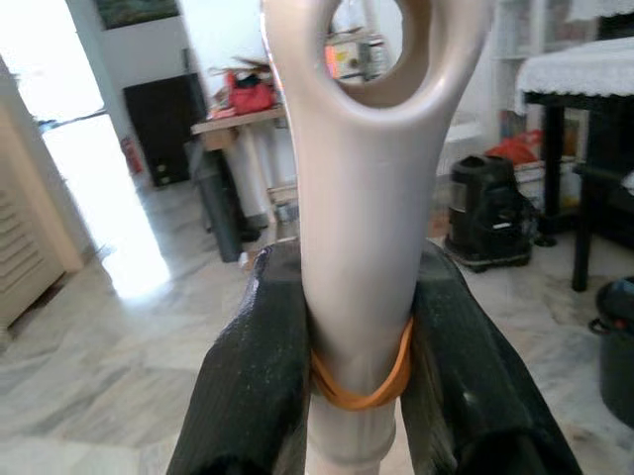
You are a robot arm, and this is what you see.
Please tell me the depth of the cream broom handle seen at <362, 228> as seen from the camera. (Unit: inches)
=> 2.4 inches.
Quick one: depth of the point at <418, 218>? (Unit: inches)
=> 2.4 inches.
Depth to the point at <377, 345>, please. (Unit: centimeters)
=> 7.0 centimeters.
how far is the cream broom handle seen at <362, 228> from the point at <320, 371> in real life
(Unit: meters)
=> 0.030 meters.
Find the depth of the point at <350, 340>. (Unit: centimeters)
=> 6.9 centimeters.
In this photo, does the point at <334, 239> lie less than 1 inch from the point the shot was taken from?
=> No.
